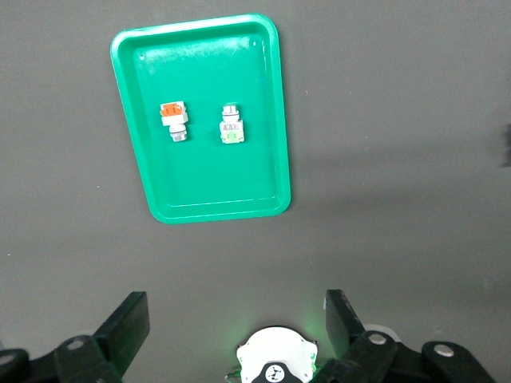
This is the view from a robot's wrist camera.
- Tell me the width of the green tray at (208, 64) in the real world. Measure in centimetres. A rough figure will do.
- 27 cm
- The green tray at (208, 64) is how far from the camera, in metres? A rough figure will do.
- 0.51 m
